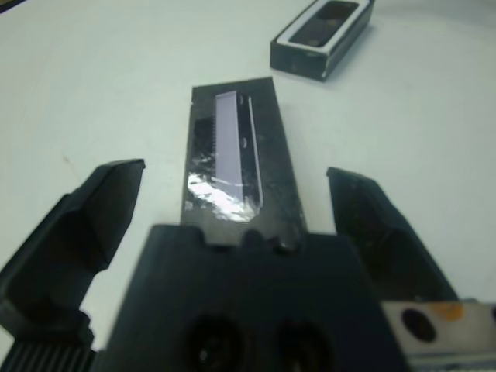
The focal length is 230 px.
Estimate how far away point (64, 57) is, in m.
0.236
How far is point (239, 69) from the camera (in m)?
0.192
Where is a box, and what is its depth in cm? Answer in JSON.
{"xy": [240, 112], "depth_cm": 13.0}
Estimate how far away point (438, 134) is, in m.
0.137
